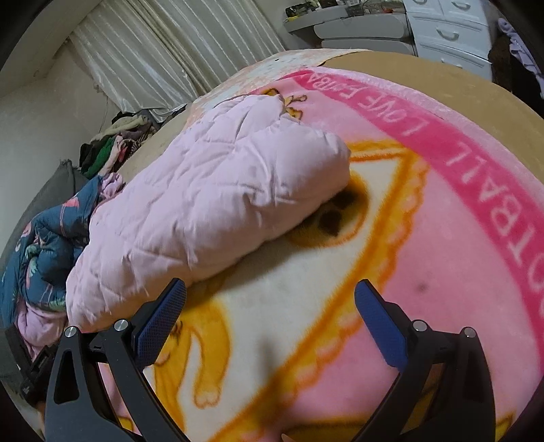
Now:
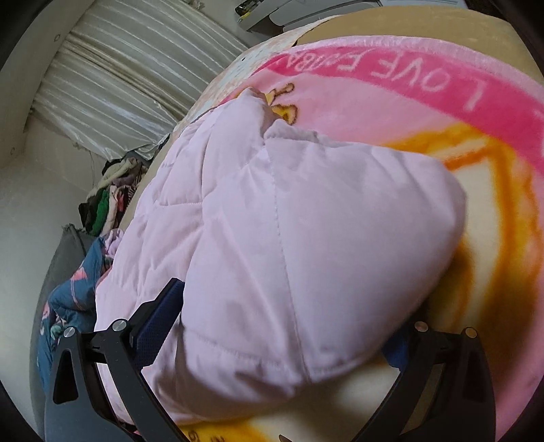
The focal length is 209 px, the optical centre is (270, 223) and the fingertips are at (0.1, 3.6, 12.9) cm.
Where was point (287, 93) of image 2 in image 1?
[300, 101]
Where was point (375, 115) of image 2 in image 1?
[346, 127]
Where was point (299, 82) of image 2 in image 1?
[311, 96]
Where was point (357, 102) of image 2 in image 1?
[340, 118]
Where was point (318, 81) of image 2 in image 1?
[324, 99]
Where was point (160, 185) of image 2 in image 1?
[205, 128]
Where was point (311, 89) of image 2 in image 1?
[316, 103]
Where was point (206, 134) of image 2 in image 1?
[245, 110]
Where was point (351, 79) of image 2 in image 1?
[344, 103]
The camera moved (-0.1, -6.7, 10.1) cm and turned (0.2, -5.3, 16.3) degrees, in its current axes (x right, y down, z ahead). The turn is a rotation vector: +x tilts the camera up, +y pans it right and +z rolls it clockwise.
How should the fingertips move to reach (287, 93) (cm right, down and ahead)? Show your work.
Same point in image 1: (300, 101)
Lens distortion: too large to triangulate
Estimated depth ≈ 25.3 cm
Right of the camera ≈ 2.5 cm
Down from the camera ≈ -18.4 cm
From the fingertips = (right, down, depth) - fingertips = (2.5, -18.4, 25.3) - (0.1, 3.6, 12.9) = (2.4, -22.0, 12.4) cm
If I closed now, would that point be between the fingertips? no
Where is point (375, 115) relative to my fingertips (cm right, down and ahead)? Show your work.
Same point in image 1: (346, 127)
Lens distortion: too large to triangulate
Estimated depth ≈ 13.7 cm
Right of the camera ≈ 8.5 cm
Down from the camera ≈ -8.7 cm
From the fingertips = (right, down, depth) - fingertips = (8.5, -8.7, 13.7) - (0.1, 3.6, 12.9) = (8.4, -12.3, 0.8) cm
If I closed now, would that point be between the fingertips? no
